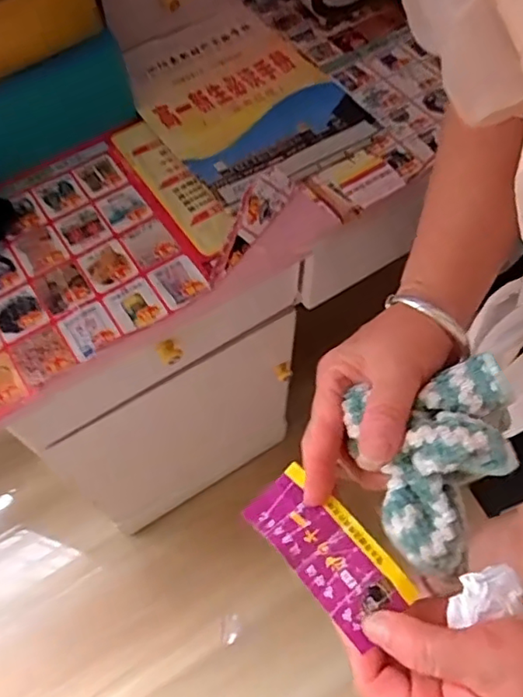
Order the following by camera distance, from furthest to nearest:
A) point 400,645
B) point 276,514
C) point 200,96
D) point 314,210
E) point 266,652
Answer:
point 266,652, point 200,96, point 314,210, point 276,514, point 400,645

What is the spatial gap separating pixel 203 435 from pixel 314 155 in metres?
0.685

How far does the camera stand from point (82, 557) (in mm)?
1105

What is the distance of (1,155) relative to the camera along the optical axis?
56.0 cm

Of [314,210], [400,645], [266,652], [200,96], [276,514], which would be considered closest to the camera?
[400,645]

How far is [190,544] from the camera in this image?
1.116 meters

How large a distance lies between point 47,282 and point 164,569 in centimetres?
75.5

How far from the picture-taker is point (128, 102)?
0.599 meters

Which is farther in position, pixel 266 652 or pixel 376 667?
pixel 266 652

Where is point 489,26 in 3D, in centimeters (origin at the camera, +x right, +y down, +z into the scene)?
(10.4, -14.8, 25.8)

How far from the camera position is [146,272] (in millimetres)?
519

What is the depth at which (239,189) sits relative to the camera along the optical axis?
54.9cm

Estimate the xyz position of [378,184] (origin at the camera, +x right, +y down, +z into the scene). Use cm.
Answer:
(11.7, -16.5, 56.6)

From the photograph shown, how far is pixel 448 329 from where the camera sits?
0.313 m

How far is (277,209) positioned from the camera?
54.5 centimetres

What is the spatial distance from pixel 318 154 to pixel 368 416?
375 millimetres

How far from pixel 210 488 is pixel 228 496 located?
41mm

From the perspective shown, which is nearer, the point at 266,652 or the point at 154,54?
the point at 154,54

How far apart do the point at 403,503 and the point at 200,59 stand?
0.580 metres

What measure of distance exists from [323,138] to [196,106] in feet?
0.503

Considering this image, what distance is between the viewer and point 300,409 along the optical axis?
3.961 feet

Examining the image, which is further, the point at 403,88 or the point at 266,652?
the point at 266,652

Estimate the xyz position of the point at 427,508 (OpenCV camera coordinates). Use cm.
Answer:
(8.2, 7.9, 28.8)
